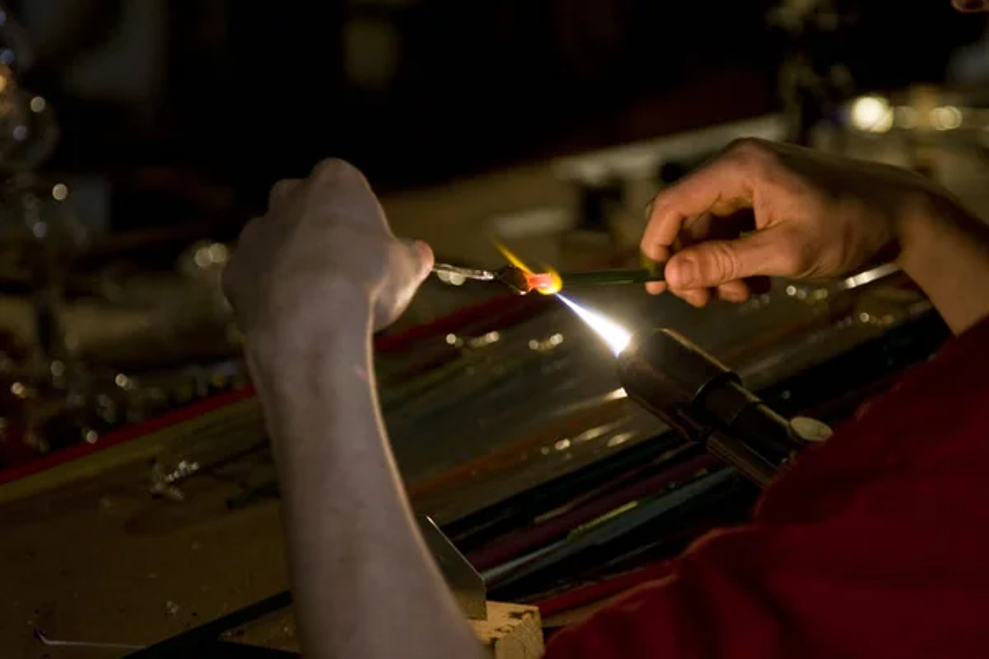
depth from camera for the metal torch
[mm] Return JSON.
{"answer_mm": 956}
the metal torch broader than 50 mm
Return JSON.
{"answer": false}
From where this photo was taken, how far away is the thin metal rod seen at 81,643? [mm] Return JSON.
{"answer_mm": 943}
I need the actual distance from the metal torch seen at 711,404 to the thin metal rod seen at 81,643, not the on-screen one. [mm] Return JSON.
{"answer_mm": 324}
